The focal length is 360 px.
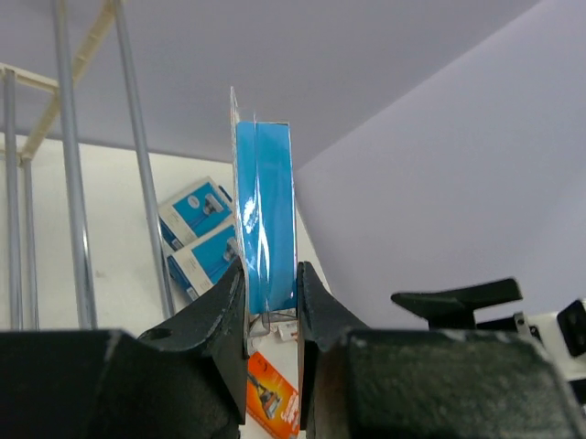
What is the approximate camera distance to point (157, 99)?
2.089 ft

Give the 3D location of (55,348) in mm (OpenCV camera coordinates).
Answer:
(-21, 11, 32)

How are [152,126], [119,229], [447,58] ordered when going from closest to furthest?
[119,229], [152,126], [447,58]

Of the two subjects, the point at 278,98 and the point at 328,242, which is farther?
the point at 328,242

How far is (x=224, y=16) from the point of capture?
52.1cm

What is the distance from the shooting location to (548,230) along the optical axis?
784 millimetres

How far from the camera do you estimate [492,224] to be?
84.9 cm

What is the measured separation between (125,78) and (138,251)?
300mm

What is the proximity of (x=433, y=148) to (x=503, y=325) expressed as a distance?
65.9 cm

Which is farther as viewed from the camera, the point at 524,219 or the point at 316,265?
the point at 316,265

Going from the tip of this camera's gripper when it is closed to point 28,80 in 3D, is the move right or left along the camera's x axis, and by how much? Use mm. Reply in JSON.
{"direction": "left", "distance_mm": 320}

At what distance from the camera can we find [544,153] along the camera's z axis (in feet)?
2.568

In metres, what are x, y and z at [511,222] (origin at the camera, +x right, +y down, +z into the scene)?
(0.510, -0.002, 0.826)

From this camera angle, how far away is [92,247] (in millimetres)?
604

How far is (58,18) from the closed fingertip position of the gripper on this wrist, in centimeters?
46.3

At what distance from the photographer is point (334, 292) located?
43.92 inches

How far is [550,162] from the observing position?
777 millimetres

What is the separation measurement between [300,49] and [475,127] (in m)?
0.485

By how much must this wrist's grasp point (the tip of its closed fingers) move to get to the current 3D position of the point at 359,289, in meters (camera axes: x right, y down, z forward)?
(0.207, 0.178, 0.916)

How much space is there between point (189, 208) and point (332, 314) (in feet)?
2.299

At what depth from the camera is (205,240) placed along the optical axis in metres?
0.698

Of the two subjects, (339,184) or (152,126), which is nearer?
(152,126)

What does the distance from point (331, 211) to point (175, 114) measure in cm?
57.1

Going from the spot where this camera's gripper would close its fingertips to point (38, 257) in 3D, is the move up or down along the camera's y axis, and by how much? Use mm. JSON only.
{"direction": "down", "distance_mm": 34}

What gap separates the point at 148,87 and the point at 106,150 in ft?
0.602

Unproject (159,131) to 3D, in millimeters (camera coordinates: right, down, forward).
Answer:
(-266, -187, 725)

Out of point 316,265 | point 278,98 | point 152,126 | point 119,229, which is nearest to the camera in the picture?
point 119,229
